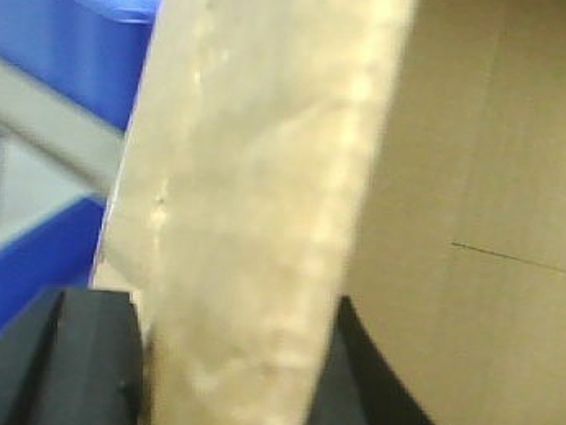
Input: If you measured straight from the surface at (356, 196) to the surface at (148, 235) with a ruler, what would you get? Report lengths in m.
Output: 0.062m
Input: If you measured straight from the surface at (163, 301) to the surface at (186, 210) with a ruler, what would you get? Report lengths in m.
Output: 0.013m
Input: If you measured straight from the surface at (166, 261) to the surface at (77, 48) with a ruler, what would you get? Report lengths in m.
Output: 0.668m
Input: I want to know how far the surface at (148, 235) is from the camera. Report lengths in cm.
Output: 13.0cm
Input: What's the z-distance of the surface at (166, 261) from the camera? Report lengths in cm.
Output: 11.4cm
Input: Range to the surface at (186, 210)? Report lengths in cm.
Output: 11.1cm
